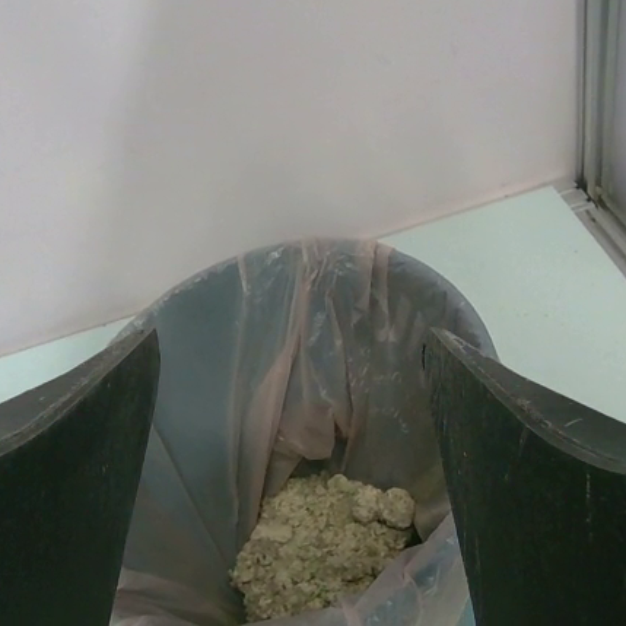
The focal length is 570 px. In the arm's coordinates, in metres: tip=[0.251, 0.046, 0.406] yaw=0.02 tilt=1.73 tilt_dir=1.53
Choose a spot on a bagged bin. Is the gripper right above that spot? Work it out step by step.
Bagged bin: pixel (292, 342)
Spot straight below the gripper: (398, 546)
Gap right in the picture ~ -0.055 m
Gap up in the picture ~ 0.153 m
Picture right, in the arm's axes = (cos(yaw), sin(yaw)) = (cos(0.02), sin(0.02)) = (1.000, 0.020)
Picture up, in the arm's axes = (-sin(yaw), cos(yaw)) = (-0.020, 1.000)
Move = gap right * picture right + gap up * picture up = -0.055 * (1.000, 0.020) + 0.153 * (-0.020, 1.000) = (-0.058, 0.152) m
New position = tip + move = (0.251, 0.046) + (-0.058, 0.152) = (0.193, 0.198) m
Length of the move = sqrt((-0.058)**2 + 0.152**2) = 0.163 m
Lined up (within 0.02 m)? 0.163 >= 0.02, so no
